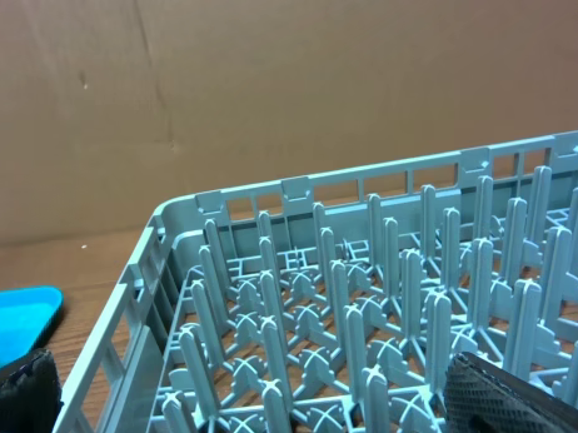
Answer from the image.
**Question:** Distance the end effector must still advance to draw even with the dish rack @ [380, 307]? (Unit: cm) Answer in a sentence.
**Answer:** The along-axis distance from the fingertips to the dish rack @ [380, 307] works out to 23.2 centimetres.

**Question:** Looking at the image, how far left or right of the fingertips is the dish rack @ [380, 307]? (Unit: cm) Answer in a sentence.
**Answer:** In the left-right direction, the dish rack @ [380, 307] is displaced from the claw by 11.7 centimetres to the right.

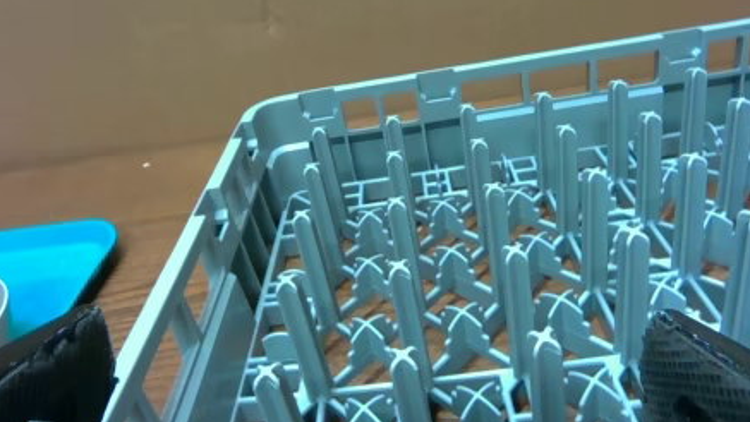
**Question:** Distance the end effector must still advance to draw even with the dish rack @ [438, 170]? (Unit: cm) Answer in a sentence.
**Answer:** The along-axis distance from the fingertips to the dish rack @ [438, 170] works out to 34.0 centimetres.

**Question:** Looking at the image, how far left or right of the fingertips is the dish rack @ [438, 170]? (Unit: cm) Answer in a sentence.
**Answer:** In the left-right direction, the dish rack @ [438, 170] is displaced from the claw by 5.1 centimetres to the right.

